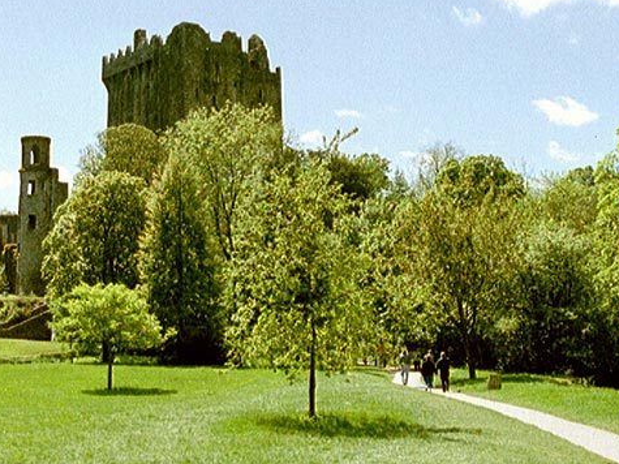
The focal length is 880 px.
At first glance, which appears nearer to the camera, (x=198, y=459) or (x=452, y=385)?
(x=198, y=459)

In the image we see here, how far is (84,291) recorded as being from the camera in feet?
101

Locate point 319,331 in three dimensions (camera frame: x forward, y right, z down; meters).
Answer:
(21.66, 0.24, 2.42)

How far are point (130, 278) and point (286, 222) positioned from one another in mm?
30672

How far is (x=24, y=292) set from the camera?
245 ft

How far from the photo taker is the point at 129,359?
154ft

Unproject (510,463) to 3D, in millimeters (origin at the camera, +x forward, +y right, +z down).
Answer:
(15419, 3371, 3905)

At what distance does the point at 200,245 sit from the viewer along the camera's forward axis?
4833 centimetres

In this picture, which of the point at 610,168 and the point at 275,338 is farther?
the point at 610,168

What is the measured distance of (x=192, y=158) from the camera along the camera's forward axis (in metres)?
54.2

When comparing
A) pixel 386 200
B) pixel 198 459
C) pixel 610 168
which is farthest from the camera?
pixel 386 200

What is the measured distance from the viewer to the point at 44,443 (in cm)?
1634

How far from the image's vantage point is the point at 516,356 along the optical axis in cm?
4397

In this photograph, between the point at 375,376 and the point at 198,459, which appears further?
the point at 375,376

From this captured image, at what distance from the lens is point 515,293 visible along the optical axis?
42.4 meters

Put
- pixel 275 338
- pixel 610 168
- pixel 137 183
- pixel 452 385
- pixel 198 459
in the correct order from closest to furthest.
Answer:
pixel 198 459, pixel 275 338, pixel 452 385, pixel 610 168, pixel 137 183

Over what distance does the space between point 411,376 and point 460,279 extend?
6.21 meters

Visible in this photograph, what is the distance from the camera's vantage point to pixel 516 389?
102ft

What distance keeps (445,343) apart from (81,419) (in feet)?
95.8

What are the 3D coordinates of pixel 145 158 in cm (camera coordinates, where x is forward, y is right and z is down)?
(7105, -1339, -600)

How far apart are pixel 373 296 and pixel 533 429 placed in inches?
205

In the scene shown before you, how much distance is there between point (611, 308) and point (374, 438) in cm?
2515

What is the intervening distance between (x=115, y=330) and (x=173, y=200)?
1847cm
